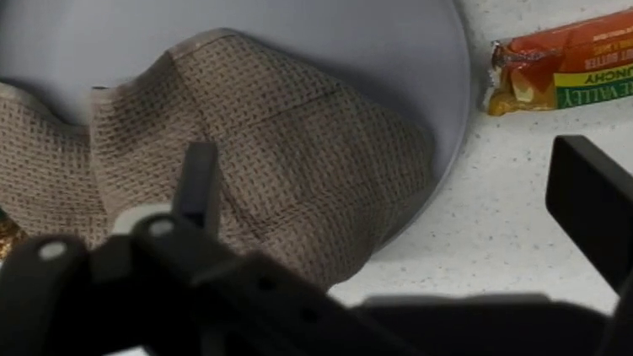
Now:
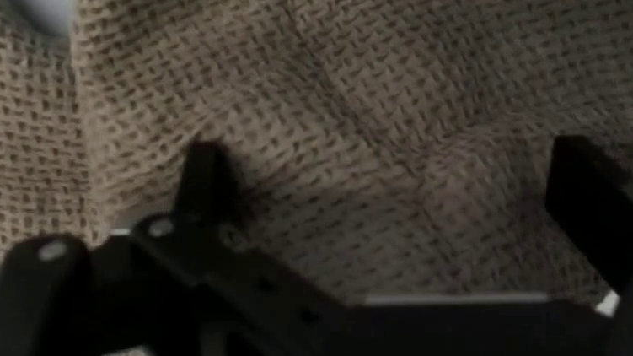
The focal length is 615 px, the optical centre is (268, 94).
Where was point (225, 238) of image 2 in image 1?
on the gripper
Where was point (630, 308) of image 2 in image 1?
on the gripper
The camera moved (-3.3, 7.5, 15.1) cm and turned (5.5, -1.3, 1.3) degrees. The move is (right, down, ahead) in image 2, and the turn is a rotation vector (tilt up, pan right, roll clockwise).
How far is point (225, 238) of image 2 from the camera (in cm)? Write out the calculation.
Match in image 1: it moves with the camera, so can't triangulate
Depth by eye ≈ 10.7 cm
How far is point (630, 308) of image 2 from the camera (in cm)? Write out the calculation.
Match in image 1: it moves with the camera, so can't triangulate
Depth by eye ≈ 8.2 cm
